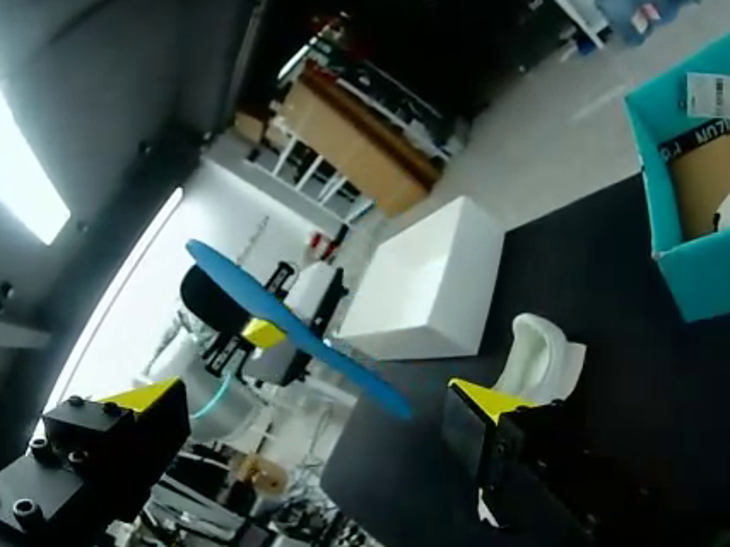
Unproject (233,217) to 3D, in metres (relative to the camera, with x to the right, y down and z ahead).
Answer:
(-1.871, -0.793, 4.890)

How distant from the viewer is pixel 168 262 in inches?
174.25

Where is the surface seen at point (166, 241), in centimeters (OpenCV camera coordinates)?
(-272.9, -42.5, 446.4)

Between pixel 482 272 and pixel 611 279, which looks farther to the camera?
pixel 482 272

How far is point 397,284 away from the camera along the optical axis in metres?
0.81

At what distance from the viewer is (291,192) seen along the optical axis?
5234 mm

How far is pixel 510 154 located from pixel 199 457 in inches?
182.71

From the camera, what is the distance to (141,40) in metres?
2.53

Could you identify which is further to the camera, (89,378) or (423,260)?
(89,378)

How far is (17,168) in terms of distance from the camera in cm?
110.3

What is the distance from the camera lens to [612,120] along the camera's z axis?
5.247 ft

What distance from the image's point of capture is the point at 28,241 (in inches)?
102.37

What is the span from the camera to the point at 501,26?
9.516 feet

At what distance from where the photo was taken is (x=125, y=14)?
2043 millimetres

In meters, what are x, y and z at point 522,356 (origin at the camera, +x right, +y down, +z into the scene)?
(0.232, 0.121, 0.486)

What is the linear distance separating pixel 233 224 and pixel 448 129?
3.19m

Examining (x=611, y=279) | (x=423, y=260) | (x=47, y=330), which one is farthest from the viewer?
(x=47, y=330)

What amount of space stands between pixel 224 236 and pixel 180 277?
2.819ft

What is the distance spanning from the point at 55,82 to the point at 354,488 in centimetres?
338.8

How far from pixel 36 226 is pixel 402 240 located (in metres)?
2.20

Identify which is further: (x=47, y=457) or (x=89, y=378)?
(x=89, y=378)

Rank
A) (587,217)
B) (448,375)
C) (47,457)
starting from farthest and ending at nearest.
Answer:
(448,375), (587,217), (47,457)

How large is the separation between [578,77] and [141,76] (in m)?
4.26
